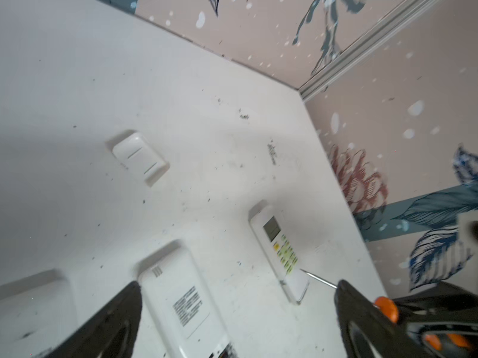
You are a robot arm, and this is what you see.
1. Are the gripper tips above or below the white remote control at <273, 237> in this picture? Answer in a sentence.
The gripper tips appear below the white remote control at <273, 237> in the picture.
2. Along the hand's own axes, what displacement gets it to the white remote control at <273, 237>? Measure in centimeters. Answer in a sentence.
In gripper coordinates, the offset from the fingertips to the white remote control at <273, 237> is 6 centimeters to the right, 13 centimeters down and 17 centimeters forward.
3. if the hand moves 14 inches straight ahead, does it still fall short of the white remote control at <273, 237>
No
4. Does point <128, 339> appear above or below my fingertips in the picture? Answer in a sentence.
In the picture, point <128, 339> is below the fingertips.
